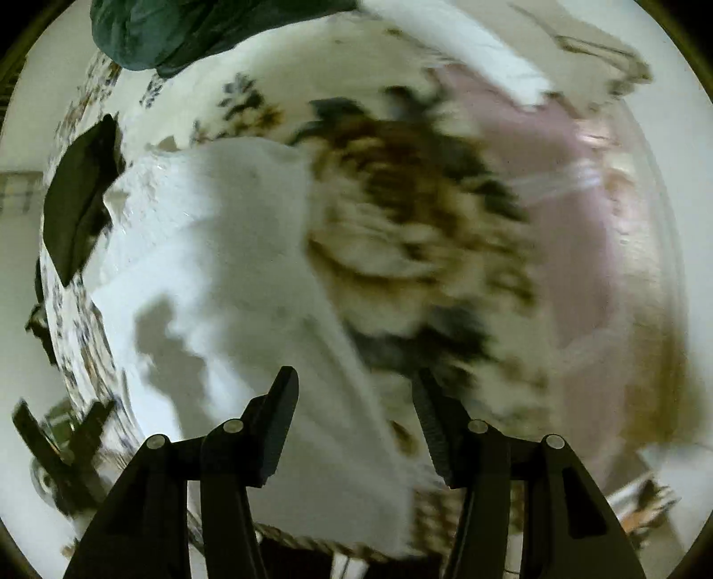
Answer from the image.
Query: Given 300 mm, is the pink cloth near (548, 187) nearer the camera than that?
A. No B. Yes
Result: B. Yes
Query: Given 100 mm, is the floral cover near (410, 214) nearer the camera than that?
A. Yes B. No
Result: B. No
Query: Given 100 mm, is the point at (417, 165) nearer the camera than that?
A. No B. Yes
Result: A. No
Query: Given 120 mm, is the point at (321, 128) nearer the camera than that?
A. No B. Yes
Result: A. No
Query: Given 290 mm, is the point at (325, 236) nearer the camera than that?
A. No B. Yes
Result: B. Yes
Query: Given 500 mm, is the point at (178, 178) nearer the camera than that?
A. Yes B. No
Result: A. Yes
